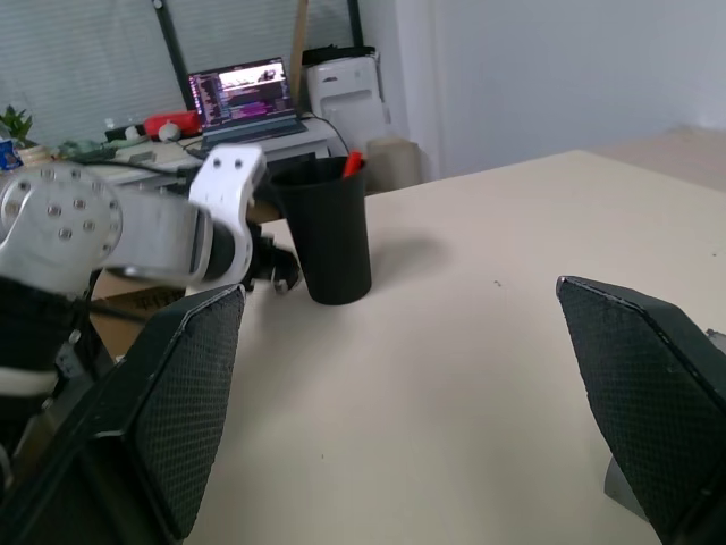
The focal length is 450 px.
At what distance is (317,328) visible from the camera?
374mm

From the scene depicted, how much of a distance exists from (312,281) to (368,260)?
0.173ft

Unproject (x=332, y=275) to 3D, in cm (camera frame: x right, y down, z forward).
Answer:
(-2.1, 0.3, 38.7)

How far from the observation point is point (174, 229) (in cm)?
27.5

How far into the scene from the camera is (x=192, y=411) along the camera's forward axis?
7.1 centimetres

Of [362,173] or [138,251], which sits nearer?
[138,251]

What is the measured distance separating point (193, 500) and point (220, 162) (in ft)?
1.04

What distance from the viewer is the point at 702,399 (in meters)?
0.06

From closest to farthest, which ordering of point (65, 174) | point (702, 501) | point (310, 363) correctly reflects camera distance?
1. point (702, 501)
2. point (65, 174)
3. point (310, 363)

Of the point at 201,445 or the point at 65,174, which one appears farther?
the point at 65,174

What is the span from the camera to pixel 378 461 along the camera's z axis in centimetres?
24.9

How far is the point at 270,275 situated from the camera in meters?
0.40

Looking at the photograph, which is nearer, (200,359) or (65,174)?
(200,359)

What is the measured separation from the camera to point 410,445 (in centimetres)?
25.6

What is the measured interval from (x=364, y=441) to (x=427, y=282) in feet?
0.60

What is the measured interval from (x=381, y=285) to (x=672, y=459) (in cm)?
35.1

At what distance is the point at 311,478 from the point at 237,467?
0.05m

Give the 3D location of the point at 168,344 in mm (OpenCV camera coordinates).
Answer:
(-29, 11, 68)

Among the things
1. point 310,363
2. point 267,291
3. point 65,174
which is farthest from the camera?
point 267,291

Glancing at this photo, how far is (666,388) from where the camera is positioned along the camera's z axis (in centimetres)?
6.7

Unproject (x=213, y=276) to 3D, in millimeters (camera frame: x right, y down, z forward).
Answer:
(-100, 3, 313)

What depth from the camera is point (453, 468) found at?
0.24 meters

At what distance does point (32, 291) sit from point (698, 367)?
0.26 m
